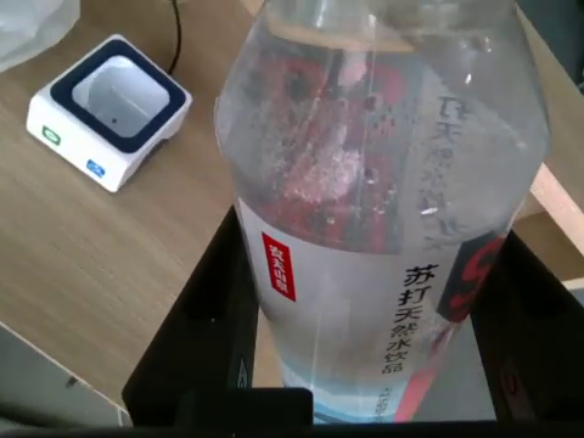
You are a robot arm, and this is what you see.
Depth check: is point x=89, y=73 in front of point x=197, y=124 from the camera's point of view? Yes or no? yes
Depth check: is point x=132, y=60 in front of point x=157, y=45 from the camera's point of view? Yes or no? yes
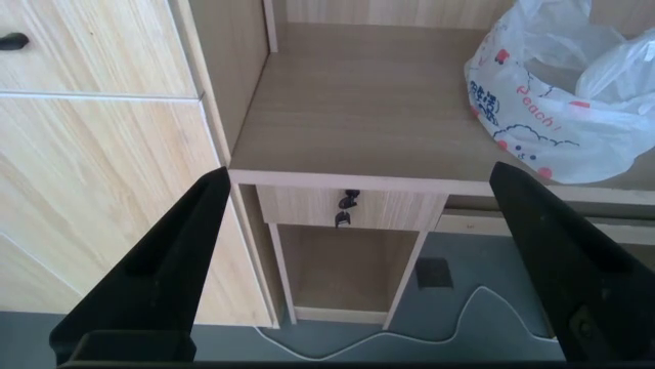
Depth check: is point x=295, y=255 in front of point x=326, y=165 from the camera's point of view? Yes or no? no
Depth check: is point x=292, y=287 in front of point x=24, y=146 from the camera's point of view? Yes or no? no
